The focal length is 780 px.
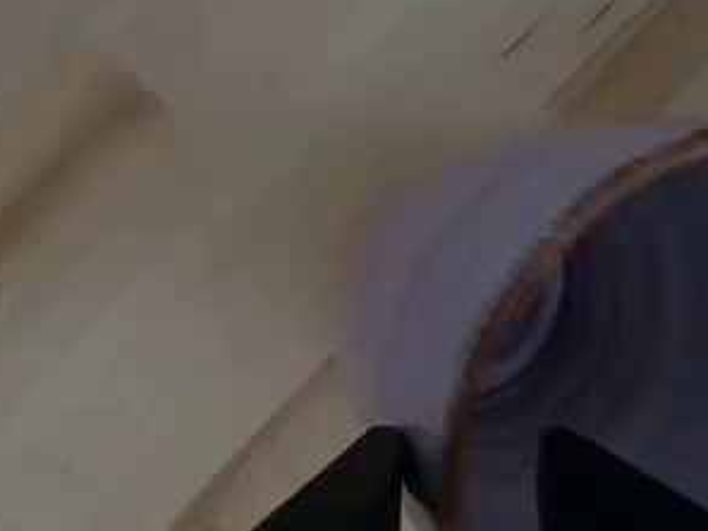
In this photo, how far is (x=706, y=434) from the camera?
0.146 m

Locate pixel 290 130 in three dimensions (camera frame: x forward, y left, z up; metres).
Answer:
(0.187, 0.015, 0.031)

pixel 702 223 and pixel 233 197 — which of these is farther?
pixel 233 197

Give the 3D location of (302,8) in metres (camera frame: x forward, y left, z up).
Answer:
(0.183, 0.011, 0.058)

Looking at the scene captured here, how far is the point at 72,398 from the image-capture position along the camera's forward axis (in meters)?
0.189

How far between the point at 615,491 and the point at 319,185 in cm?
12.5

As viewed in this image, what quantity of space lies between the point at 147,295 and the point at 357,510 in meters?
0.123

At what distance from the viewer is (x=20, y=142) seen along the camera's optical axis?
176 millimetres

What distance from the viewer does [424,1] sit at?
0.188 meters

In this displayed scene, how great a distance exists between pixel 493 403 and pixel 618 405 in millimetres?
33

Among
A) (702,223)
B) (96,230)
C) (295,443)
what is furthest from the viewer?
(295,443)

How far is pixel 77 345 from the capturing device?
0.187 m

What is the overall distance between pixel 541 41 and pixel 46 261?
130 mm

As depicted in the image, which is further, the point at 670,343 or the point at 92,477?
the point at 92,477

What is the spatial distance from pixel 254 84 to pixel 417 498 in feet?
0.376

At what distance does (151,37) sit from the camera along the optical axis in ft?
0.582

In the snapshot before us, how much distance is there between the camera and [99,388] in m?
0.190

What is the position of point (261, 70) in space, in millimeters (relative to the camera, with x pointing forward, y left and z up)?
(183, 21, 44)

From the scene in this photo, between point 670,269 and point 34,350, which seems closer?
point 670,269

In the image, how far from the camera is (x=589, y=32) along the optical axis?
197mm

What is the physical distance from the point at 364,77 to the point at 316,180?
0.027m

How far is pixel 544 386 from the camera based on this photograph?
18.3 cm

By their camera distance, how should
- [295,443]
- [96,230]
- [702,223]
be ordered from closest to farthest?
[702,223] → [96,230] → [295,443]
